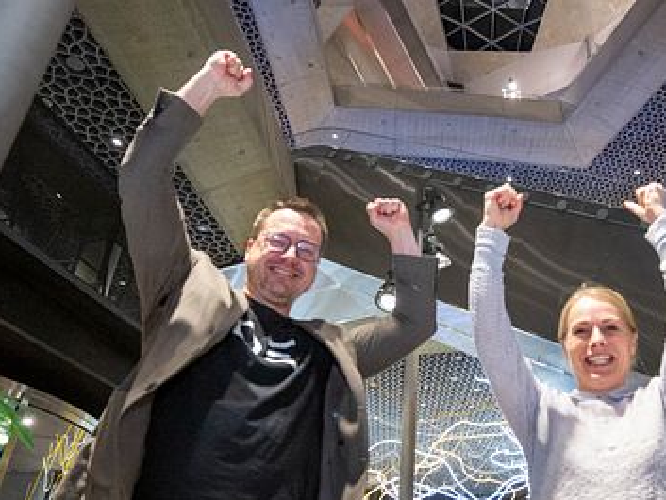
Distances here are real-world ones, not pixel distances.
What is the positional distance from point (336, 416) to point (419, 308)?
1.27 ft

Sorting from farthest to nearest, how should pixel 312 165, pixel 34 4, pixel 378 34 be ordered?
1. pixel 378 34
2. pixel 312 165
3. pixel 34 4

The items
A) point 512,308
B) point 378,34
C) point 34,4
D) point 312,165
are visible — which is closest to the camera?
point 34,4

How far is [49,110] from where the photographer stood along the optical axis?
285 inches

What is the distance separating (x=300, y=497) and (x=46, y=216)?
7008 millimetres

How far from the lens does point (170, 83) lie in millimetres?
6589

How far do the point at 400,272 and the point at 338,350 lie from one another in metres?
0.32

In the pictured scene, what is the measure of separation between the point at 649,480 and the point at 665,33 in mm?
7498

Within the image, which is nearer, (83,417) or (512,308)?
(512,308)

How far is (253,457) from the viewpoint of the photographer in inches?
51.9

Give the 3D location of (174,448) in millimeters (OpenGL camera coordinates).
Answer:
(-291, -377, -1325)

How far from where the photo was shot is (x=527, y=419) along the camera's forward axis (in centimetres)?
158

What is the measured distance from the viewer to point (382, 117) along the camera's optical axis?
8.61m

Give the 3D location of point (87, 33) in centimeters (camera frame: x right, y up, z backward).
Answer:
(-198, 178, -625)

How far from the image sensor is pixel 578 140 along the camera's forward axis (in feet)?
26.9

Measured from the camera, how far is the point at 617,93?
778 cm

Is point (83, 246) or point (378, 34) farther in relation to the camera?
point (378, 34)

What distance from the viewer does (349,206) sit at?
7319 mm

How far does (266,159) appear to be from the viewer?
730cm

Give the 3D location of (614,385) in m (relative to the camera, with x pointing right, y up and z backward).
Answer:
(0.69, -0.33, -1.55)

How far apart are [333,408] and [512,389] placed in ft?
1.46

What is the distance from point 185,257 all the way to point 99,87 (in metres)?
5.69

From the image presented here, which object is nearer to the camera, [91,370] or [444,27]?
[91,370]
